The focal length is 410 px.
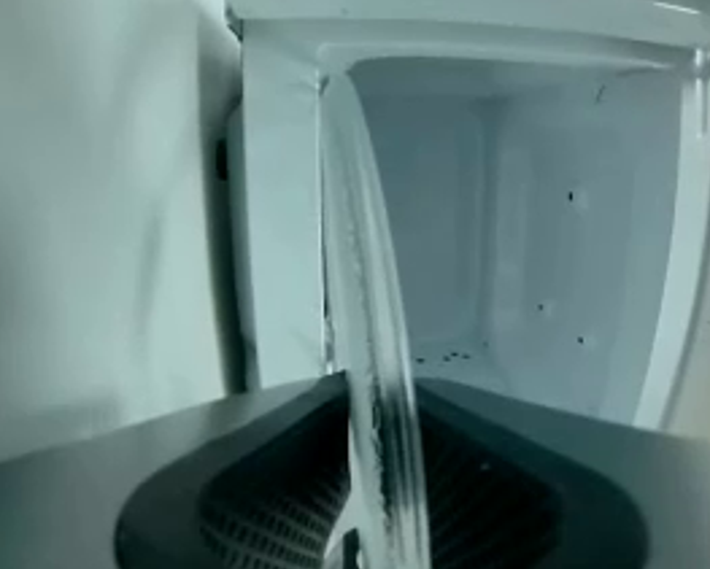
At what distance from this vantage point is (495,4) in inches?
4.08

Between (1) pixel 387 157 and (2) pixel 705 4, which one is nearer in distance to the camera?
(2) pixel 705 4

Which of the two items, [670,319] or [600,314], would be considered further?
[600,314]

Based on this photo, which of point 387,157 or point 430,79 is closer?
point 430,79

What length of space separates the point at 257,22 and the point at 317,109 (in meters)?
0.038

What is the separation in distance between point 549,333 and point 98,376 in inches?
13.65

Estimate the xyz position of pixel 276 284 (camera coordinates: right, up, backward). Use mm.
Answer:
(-29, -1, -154)

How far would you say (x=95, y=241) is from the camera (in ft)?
0.297

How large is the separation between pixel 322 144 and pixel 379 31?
0.047 meters

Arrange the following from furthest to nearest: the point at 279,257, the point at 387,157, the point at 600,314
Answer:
the point at 387,157 → the point at 600,314 → the point at 279,257

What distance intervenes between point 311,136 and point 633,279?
19.0 cm

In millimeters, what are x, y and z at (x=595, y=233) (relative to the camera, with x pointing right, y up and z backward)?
(166, 29, -256)

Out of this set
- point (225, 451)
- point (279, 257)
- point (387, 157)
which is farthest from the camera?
point (387, 157)

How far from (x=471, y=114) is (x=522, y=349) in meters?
0.241

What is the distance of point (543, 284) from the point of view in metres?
0.352

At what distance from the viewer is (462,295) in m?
0.451

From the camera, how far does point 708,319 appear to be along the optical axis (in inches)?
7.27

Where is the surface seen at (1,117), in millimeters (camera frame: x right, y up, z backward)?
(-61, 24, -53)

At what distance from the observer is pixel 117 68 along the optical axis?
0.086 metres

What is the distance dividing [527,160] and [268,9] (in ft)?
0.964

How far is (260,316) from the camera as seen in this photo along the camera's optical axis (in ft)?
0.520

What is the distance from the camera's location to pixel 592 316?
0.271 metres

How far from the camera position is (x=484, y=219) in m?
0.415
